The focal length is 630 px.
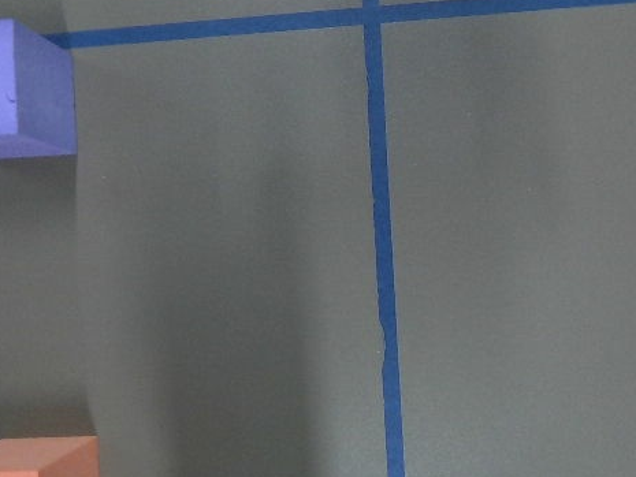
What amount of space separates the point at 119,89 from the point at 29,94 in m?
0.058

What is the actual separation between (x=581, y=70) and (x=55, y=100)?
0.990ft

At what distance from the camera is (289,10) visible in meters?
0.381

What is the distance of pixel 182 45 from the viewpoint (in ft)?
1.273

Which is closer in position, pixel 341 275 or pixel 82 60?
pixel 341 275

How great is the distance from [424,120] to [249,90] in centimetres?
10.5

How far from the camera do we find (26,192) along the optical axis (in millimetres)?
397

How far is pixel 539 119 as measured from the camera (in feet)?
1.179

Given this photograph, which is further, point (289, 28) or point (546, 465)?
point (289, 28)

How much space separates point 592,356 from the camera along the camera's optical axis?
0.350 metres

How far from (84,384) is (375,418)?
17.6 centimetres

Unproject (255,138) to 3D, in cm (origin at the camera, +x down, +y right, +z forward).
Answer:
(-5.9, -3.7, 38.0)

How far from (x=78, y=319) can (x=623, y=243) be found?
1.063 feet

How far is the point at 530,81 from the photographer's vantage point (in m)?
0.361

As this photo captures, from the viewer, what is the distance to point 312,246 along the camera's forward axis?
37.3 centimetres

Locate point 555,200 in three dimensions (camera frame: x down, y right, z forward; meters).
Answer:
(-0.022, 0.137, 0.356)

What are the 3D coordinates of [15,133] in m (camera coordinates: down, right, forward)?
(-0.053, -0.153, 0.334)

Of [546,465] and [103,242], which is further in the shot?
[103,242]

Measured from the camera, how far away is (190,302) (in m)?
0.381

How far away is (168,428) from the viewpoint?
1.246 feet

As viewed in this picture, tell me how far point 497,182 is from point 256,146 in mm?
143
